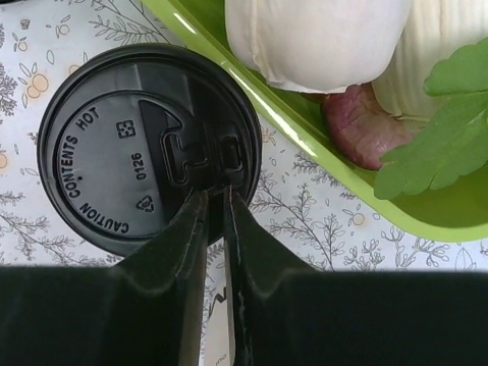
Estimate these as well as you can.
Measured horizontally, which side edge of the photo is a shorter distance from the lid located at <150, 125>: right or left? left
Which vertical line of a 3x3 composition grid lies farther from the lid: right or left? right
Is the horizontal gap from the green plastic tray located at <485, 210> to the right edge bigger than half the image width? no
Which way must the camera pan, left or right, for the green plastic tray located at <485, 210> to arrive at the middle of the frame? right
